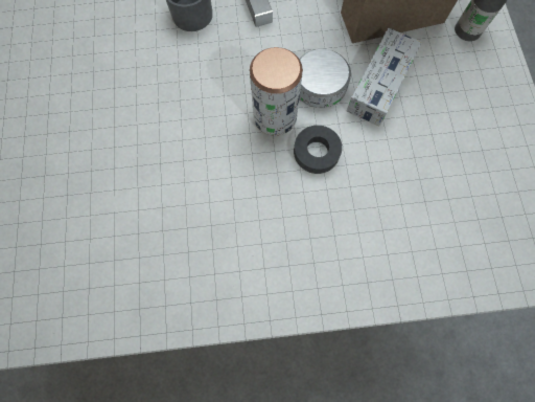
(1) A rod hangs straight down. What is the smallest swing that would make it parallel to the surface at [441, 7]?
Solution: 0°
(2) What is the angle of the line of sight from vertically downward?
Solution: 16°
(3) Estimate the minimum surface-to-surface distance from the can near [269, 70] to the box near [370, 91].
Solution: 7.6 centimeters
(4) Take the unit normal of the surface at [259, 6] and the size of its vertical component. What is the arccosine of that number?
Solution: 1°
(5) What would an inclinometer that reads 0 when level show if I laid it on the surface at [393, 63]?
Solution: 0°
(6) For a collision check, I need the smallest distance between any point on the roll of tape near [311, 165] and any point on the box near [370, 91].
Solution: 4.8 centimeters
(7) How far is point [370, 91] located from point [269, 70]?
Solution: 16.9 centimeters
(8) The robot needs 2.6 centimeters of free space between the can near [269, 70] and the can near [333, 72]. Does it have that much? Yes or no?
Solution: no
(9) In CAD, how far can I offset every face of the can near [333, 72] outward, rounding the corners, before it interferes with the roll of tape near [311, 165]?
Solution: 3.8 centimeters
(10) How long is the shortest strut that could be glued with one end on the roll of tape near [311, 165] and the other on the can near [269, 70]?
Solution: 1.7 centimeters
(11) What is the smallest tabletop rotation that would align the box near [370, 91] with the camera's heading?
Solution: 30°
